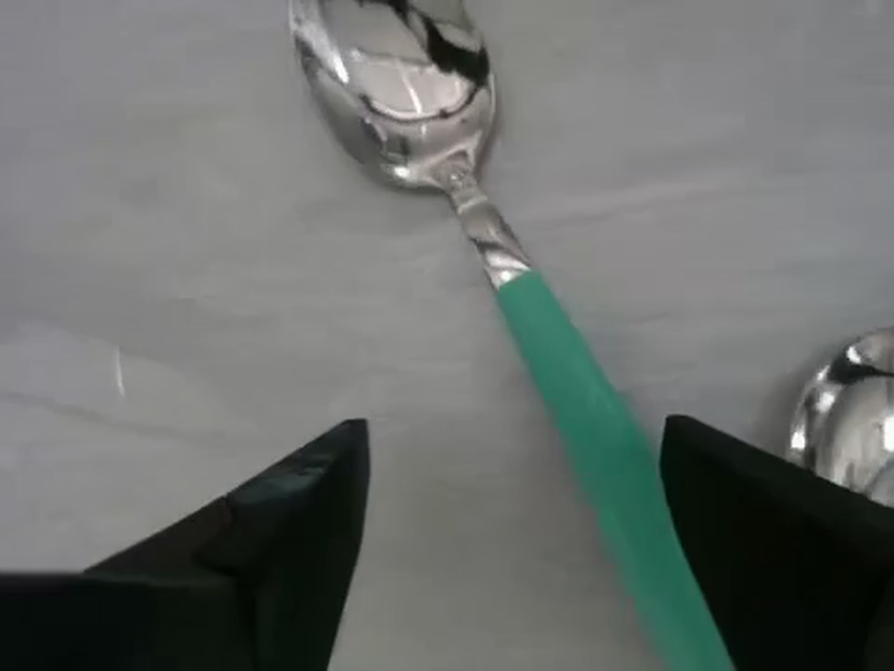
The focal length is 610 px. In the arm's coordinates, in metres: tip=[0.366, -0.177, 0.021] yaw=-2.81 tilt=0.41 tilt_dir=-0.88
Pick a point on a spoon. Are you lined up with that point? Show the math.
Spoon: pixel (392, 53)
Where the gripper would land: (513, 433)
Error right in the image ≈ -0.027 m
Error up in the image ≈ 0.083 m
Image right, in the arm's axes = (cos(yaw), sin(yaw)) = (cos(-2.81), sin(-2.81)) = (-0.946, -0.326)
Image up, in the arm's axes = (-sin(yaw), cos(yaw)) = (0.326, -0.946)
Move = error right × image right + error up × image up = -0.027 × (-0.946, -0.326) + 0.083 × (0.326, -0.946) = (0.053, -0.070) m
New position = tip + move = (0.366, -0.177) + (0.053, -0.070) = (0.419, -0.247) m
Distance to move = √(0.053² + (-0.070)²) = 0.088 m
Lined up (within 0.02 m)? 0.088 ≥ 0.02, so no
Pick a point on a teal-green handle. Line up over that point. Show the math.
Teal-green handle: pixel (602, 431)
Where the gripper would land: (513, 433)
Error right in the image ≈ 0.017 m
Error up in the image ≈ 0.001 m
Image right, in the arm's axes = (cos(yaw), sin(yaw)) = (cos(-2.81), sin(-2.81)) = (-0.946, -0.326)
Image up, in the arm's axes = (-sin(yaw), cos(yaw)) = (0.326, -0.946)
Move = error right × image right + error up × image up = 0.017 × (-0.946, -0.326) + 0.001 × (0.326, -0.946) = (-0.016, -0.006) m
New position = tip + move = (0.366, -0.177) + (-0.016, -0.006) = (0.350, -0.183) m
Distance to move = √((-0.016)² + (-0.006)²) = 0.017 m
Already lined up (within 0.02 m)? 0.017 < 0.02, so yes
